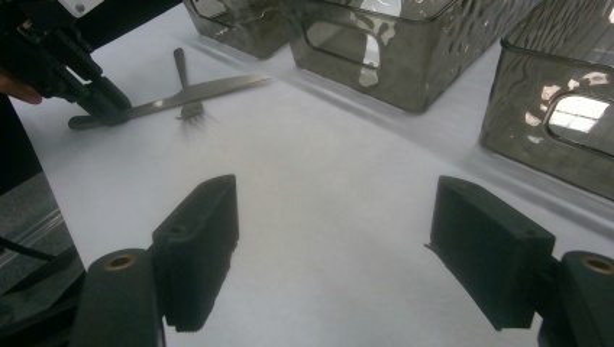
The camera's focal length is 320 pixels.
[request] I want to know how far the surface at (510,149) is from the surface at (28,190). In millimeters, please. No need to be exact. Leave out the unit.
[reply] 1700
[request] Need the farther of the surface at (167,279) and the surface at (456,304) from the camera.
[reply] surface at (456,304)
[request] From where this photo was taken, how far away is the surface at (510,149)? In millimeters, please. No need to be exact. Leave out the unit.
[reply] 199
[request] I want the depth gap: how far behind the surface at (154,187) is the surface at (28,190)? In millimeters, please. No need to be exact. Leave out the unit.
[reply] 1041
